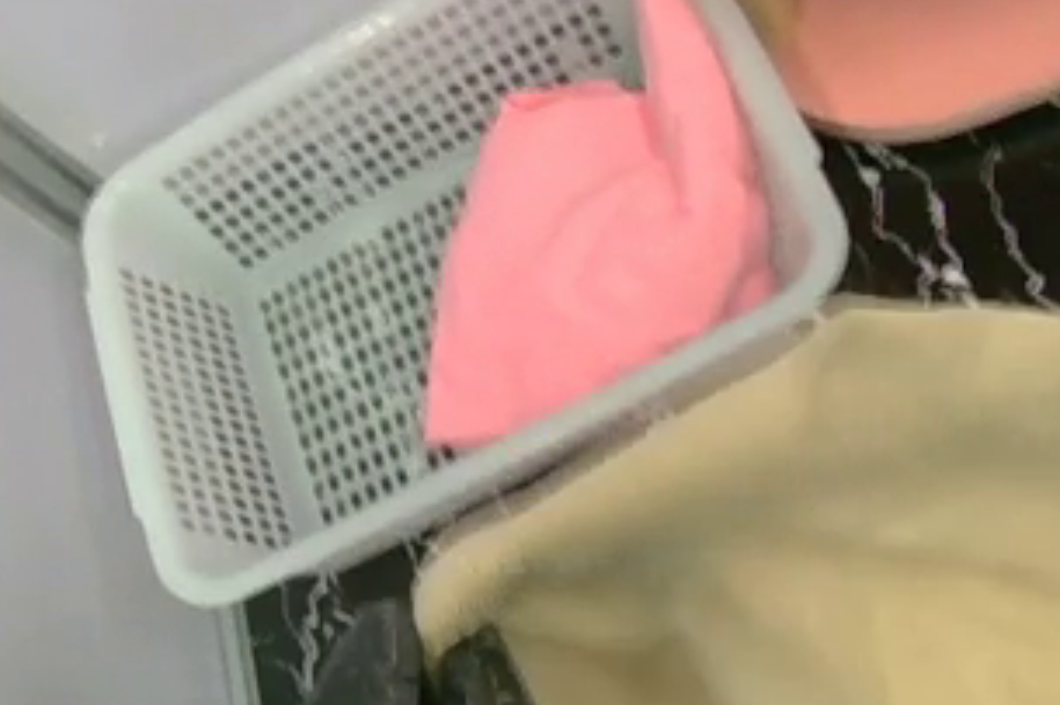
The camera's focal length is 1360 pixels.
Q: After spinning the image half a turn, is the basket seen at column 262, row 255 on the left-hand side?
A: no
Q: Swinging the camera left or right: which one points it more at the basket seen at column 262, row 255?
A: left
